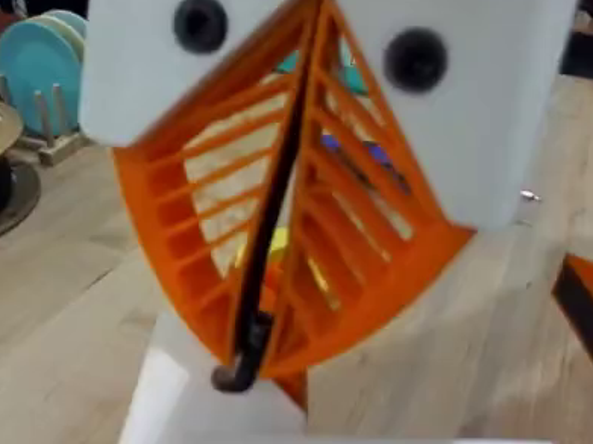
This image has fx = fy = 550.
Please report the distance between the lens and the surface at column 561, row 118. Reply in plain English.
Roughly 28.8 inches from the viewpoint.
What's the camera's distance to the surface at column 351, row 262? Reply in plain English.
It's roughly 5.4 inches from the lens.
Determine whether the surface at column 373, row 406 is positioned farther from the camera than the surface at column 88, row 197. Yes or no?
no
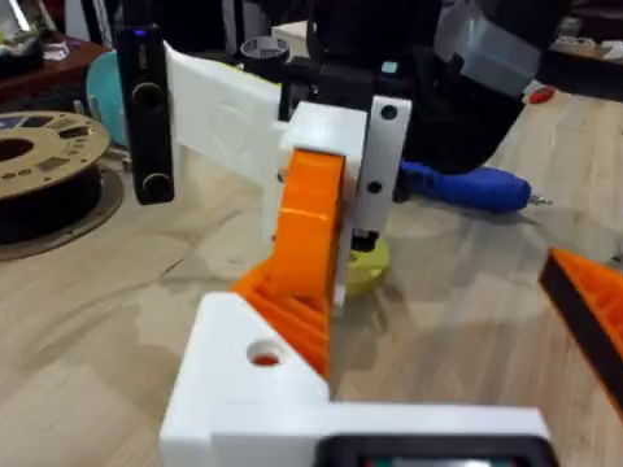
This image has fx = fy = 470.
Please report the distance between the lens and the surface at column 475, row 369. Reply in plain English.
Roughly 13.7 inches from the viewpoint.
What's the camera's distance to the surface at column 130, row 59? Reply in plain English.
It's roughly 11.5 inches from the lens.
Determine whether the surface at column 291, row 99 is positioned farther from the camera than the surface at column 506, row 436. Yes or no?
yes
